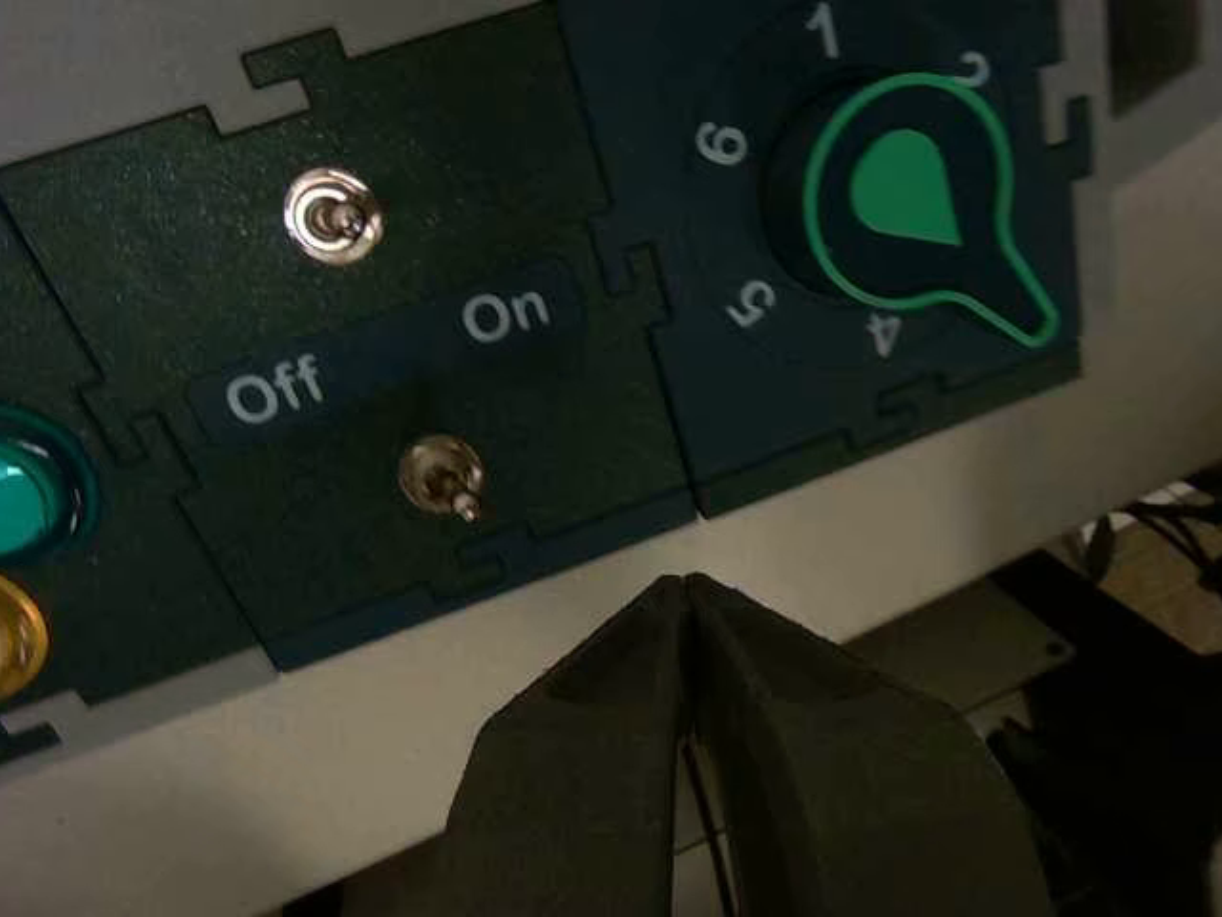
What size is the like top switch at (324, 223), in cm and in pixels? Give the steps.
True size ≈ 1.6 cm
Edges: (301, 247), (364, 184)
Size in pixels = sqrt((364 - 301)^2 + (247 - 184)^2) = 89 px
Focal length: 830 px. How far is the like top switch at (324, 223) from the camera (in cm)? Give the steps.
Distance = focal length * true size / size in pixels = 830 * 1.6 / 89 = 14.9 cm
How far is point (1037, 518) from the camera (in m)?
0.327
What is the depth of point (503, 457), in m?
0.173
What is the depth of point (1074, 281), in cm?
18.8
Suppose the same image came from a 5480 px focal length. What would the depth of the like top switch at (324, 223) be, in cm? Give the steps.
Distance = focal length * true size / size in pixels = 5480 * 1.6 / 89 = 98.5 cm
